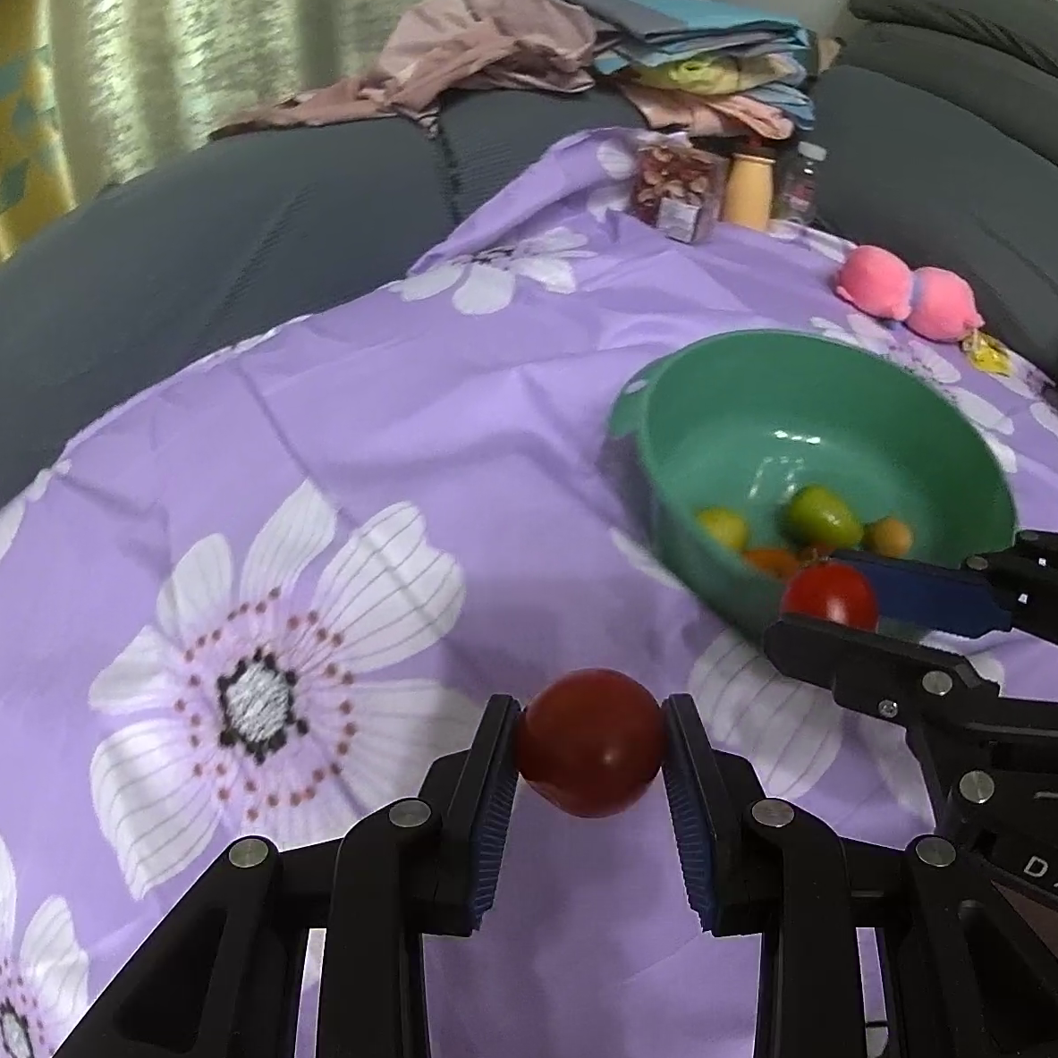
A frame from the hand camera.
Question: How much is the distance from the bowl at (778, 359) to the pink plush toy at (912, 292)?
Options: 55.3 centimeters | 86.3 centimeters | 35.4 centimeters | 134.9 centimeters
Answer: 35.4 centimeters

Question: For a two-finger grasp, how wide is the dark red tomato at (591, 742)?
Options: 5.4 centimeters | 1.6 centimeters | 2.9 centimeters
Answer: 2.9 centimeters

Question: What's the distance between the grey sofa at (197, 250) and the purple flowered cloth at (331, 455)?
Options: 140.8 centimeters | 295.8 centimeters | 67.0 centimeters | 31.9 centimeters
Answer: 31.9 centimeters

